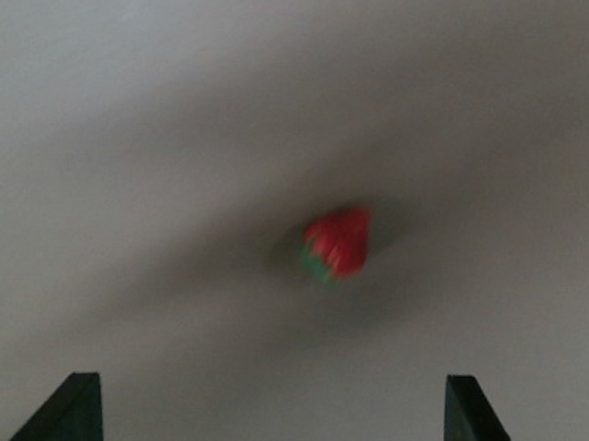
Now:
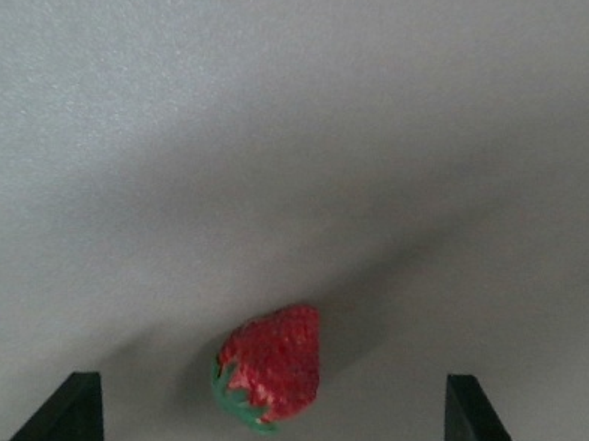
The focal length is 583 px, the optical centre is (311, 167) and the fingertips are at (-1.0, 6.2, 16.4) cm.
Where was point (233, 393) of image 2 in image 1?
[312, 257]
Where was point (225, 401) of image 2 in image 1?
[306, 261]
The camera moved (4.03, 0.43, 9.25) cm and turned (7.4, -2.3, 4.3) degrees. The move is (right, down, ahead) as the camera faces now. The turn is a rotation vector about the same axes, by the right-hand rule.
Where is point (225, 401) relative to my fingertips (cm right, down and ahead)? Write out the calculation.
Same point in image 1: (306, 261)
Lens distortion: small
Without the rotation = (306, 261) rotated by (-7.4, 2.3, -4.3) degrees = (340, 340)
Disparity in x = 340 - 225 = 115 px
Pixels from centre = 340 - 311 = 29 px
Depth = (focal length × move right - pixels from centre × move ahead) / disparity = (583 × 4.03 - 29 × 9.25) / 115 = (2349.49 - 268.25) / 115 = 2081.24 / 115 = 18.1 cm
Right of the camera = (x - centre x) × depth / focal length = (225 - 311) × 18.1 / 583 = -2.7 cm
Down from the camera = (y - centre y) × depth / focal length = (401 - 167) × 18.1 / 583 = 7.3 cm
Offset = (right, down, depth) - fingertips = (-2.7, 7.3, 18.1) - (-1.0, 6.2, 16.4) = (-1.7, 1.1, 1.7) cm
Between the fingers? no
